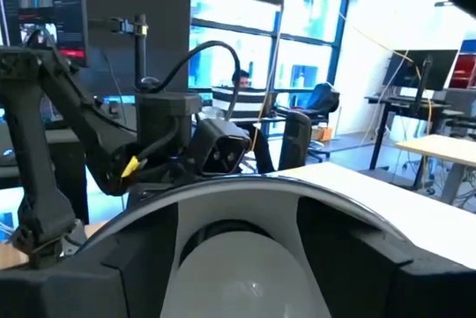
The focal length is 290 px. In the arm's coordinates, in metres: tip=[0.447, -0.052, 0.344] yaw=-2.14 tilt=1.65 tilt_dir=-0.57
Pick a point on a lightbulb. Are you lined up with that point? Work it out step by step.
Lightbulb: at (234, 274)
Where the gripper would land, going straight down: (240, 213)
Gap right in the picture ≈ -0.002 m
Gap up in the picture ≈ -0.008 m
Picture right, in the arm's axes = (cos(yaw), sin(yaw)) = (cos(-2.14), sin(-2.14)) = (-0.539, -0.842)
Picture up, in the arm's axes = (-sin(yaw), cos(yaw)) = (0.842, -0.539)
Move = gap right · picture right + gap up · picture up = -0.002 · (-0.539, -0.842) + (-0.008) · (0.842, -0.539) = (-0.006, 0.006) m
Goal = tip + move = (0.447, -0.052) + (-0.006, 0.006) = (0.441, -0.046) m
Distance to move = √((-0.006)² + 0.006²) = 0.008 m
Lined up (within 0.02 m)? 0.008 < 0.02, so yes
